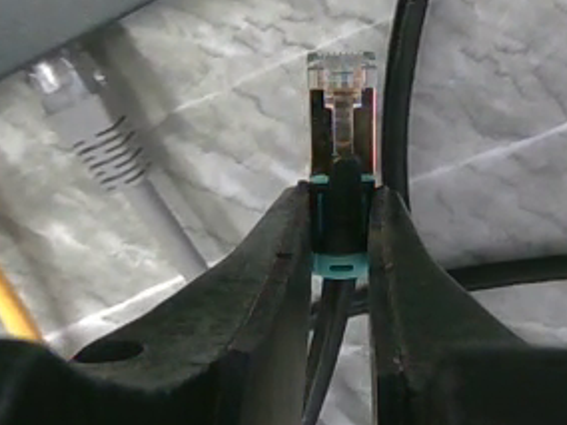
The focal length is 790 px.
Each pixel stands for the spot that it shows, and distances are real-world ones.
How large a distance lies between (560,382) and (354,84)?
104 mm

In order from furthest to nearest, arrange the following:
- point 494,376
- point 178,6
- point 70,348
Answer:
point 70,348
point 178,6
point 494,376

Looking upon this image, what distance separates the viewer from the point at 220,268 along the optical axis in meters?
0.105

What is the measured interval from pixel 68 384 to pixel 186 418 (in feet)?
0.045

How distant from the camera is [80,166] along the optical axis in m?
0.190

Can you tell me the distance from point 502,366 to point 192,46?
148 mm

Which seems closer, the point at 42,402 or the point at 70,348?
the point at 42,402

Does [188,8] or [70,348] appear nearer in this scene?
[188,8]

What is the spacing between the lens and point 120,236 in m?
0.199

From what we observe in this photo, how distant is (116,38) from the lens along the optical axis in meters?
0.173

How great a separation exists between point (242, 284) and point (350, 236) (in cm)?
4.7

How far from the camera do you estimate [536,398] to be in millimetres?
33

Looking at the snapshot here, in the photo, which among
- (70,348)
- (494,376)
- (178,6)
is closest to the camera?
(494,376)

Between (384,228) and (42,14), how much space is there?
0.076m

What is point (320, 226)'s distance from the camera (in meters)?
0.143

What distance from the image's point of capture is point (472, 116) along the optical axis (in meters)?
0.175

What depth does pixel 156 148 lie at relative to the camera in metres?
0.186

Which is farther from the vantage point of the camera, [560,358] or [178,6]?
[178,6]

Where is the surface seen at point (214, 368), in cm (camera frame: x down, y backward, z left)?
(1.3, -7.2, 0.6)

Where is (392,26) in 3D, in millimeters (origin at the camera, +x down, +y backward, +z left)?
(-39, -162, -23)

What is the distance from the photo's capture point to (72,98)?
0.163 metres

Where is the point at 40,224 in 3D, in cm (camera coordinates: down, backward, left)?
(0.2, -19.9, 5.8)
